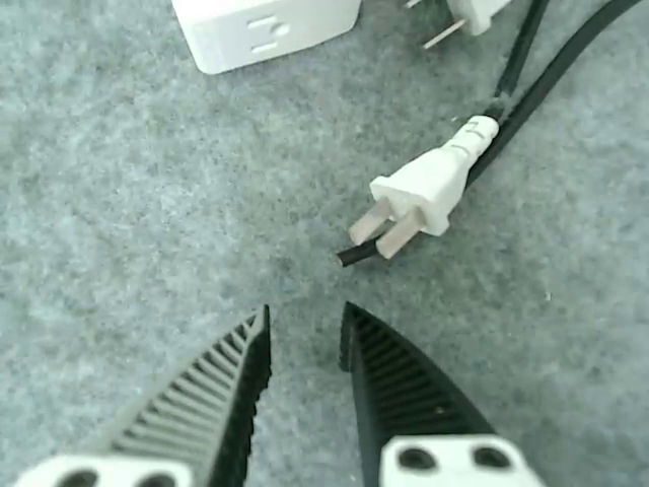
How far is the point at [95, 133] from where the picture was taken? approximately 12.3 centimetres
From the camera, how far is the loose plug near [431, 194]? approximately 10.8 centimetres
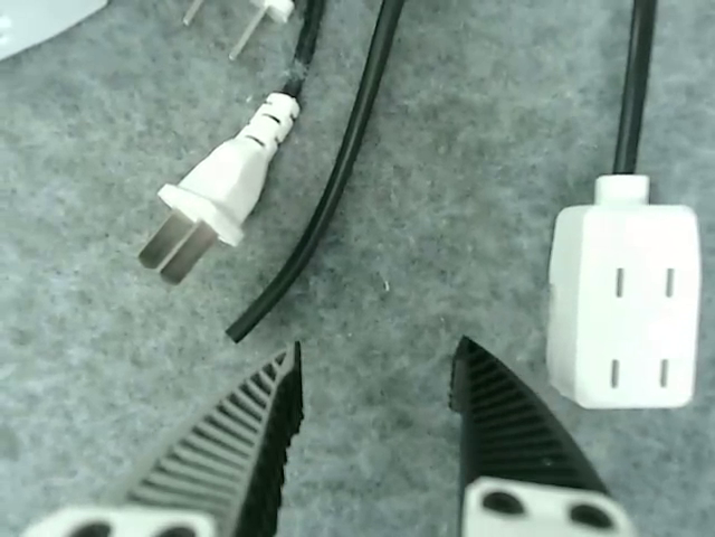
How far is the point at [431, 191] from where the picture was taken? approximately 12.1 centimetres
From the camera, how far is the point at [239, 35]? approximately 11.1 centimetres
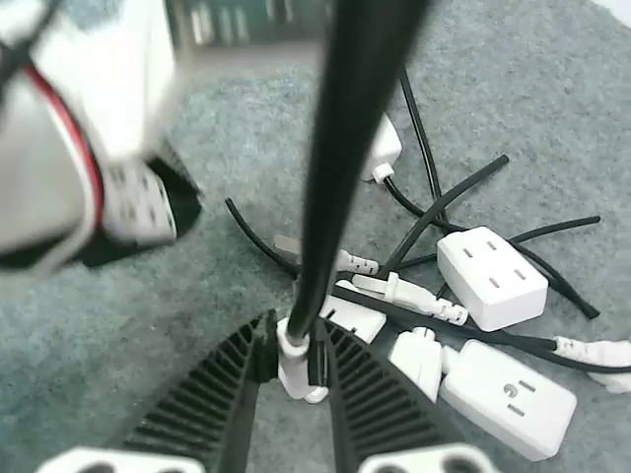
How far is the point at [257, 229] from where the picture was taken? approximately 24.1 centimetres
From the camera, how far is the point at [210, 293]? approximately 22.2 centimetres
